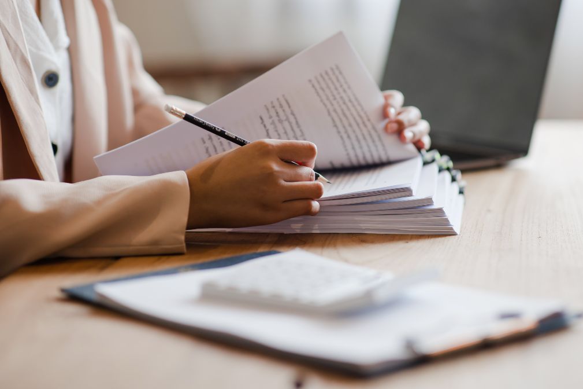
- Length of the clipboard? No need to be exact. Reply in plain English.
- Based on the photo, the length of the clipboard is estimated at 0.32 m.
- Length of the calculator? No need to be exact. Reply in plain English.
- Based on the photo, the length of the calculator is estimated at 0.15 m.
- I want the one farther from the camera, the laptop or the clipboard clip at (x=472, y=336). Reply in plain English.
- Given the laptop and the clipboard clip at (x=472, y=336), the farther one from the lens is the laptop.
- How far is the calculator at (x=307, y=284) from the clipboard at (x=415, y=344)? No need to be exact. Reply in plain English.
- Measured point to point, the calculator at (x=307, y=284) and the clipboard at (x=415, y=344) are 0.10 m apart.
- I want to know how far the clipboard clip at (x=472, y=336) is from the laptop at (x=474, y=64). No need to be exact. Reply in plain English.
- Going straight from the clipboard clip at (x=472, y=336) to the laptop at (x=474, y=64) covers 0.70 m.
